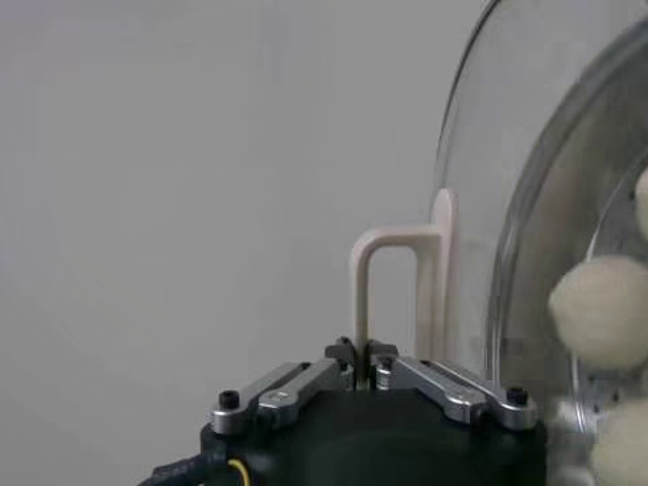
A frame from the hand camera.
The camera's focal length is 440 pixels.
**Question:** How far does the surface at 454,60 lie from the point of view of this shot?
**Answer:** Around 51.3 cm.

**Question:** So how far away from us is the surface at 254,37 in this picture?
**Answer:** Around 52.5 cm.

**Question:** I'm wondering how far the surface at 141,399 is from the surface at 0,227.
**Answer:** Around 28.7 cm.

**Question:** i need the depth for the surface at 0,227
**Answer:** Around 56.7 cm.

**Question:** Camera-to-surface at 228,251 range?
**Answer:** Around 54.3 cm.

**Question:** Camera distance of the surface at 141,399?
**Answer:** Around 56.7 cm.

